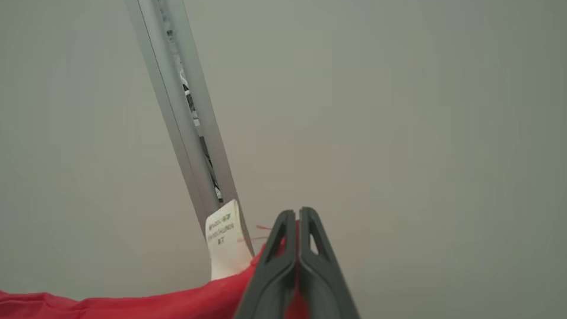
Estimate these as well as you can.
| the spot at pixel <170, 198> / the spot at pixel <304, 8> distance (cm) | 31.3 |
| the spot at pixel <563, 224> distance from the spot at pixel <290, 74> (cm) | 39.3 |
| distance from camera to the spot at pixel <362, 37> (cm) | 36.4 |
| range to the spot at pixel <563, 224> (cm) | 33.8 |
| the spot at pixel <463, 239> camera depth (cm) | 38.2 |
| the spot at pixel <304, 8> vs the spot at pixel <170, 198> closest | spot at pixel <304, 8> |
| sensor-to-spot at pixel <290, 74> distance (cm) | 38.8 |
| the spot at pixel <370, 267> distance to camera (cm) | 42.2 |
